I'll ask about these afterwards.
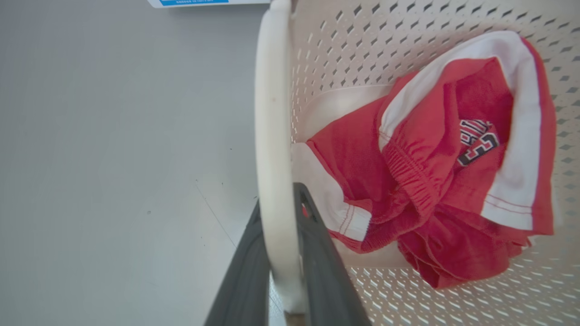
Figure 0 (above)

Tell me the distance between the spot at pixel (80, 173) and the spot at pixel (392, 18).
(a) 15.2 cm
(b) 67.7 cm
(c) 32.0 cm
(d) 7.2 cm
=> c
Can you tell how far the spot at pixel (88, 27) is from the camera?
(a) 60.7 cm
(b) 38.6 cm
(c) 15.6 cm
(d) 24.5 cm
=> d
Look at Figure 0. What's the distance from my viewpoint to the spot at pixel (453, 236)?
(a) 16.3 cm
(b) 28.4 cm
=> a
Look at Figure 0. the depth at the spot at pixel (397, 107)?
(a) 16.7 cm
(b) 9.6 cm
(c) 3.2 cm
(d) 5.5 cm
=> a
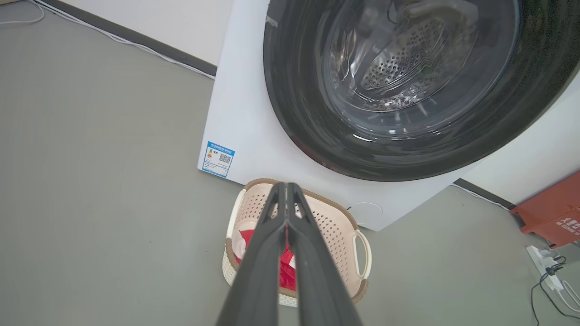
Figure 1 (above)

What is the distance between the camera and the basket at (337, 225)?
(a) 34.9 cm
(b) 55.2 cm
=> b
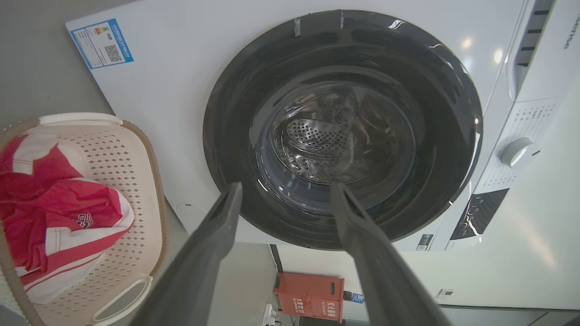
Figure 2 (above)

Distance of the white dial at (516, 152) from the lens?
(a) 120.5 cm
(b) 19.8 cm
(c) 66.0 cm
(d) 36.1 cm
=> d
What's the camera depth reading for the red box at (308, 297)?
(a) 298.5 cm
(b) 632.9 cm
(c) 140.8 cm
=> c
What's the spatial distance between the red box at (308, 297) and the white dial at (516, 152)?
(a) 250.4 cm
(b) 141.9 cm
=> b
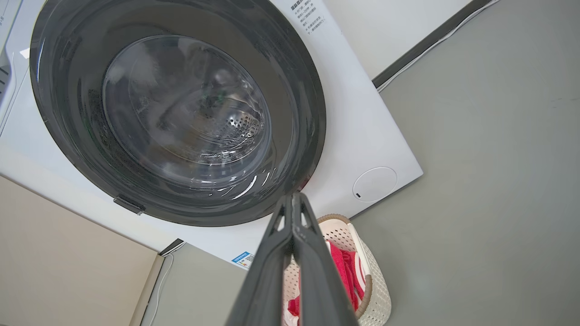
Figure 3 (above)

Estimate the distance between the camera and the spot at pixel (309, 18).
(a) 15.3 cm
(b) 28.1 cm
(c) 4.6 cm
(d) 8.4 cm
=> b
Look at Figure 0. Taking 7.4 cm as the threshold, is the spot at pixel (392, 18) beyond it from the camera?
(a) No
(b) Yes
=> b
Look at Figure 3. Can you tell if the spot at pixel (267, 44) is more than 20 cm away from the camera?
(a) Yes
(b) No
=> a
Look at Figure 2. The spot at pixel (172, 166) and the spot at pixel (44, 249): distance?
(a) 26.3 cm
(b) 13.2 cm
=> a
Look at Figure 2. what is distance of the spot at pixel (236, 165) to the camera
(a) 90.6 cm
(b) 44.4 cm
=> b
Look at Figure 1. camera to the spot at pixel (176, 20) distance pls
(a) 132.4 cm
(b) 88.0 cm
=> b
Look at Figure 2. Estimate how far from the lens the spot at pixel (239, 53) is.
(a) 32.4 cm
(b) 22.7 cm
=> a
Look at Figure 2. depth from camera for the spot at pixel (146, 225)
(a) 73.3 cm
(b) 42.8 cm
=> b
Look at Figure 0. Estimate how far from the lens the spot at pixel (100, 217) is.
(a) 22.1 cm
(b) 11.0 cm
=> a
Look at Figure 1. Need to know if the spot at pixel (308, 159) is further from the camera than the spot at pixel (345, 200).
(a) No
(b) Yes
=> a
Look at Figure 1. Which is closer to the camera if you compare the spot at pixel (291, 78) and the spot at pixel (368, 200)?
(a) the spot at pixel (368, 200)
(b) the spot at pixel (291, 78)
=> b
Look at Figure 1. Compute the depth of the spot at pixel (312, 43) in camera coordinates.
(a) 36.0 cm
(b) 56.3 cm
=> a
